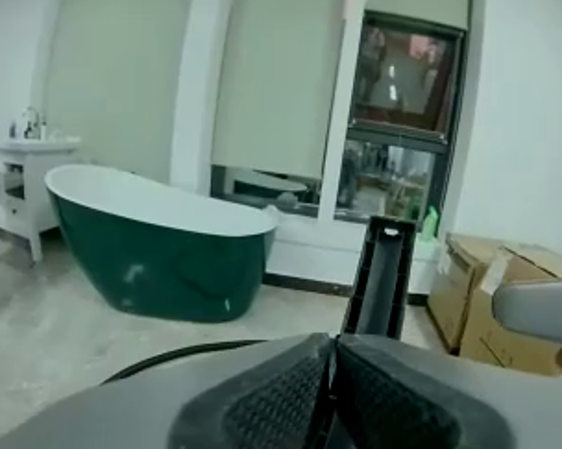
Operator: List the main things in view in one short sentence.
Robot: There is a dark green bathtub, a white sink cabinet, windows with blinds, cardboard boxes, a green bottle and a black gripper.
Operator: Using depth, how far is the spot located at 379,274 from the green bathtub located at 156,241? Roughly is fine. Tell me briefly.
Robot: Roughly 1.2 meters.
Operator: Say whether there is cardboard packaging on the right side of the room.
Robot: Yes, on the right.
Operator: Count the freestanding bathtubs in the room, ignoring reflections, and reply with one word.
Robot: One
